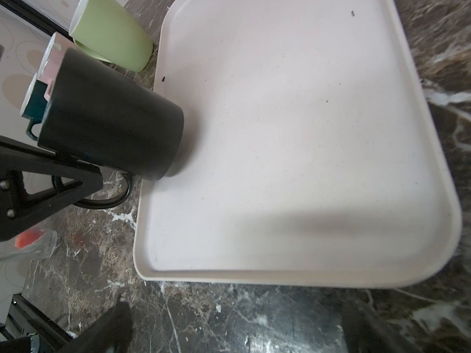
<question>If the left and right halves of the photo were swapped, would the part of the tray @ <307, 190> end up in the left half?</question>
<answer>yes</answer>
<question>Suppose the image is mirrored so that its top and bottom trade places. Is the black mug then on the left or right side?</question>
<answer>left</answer>
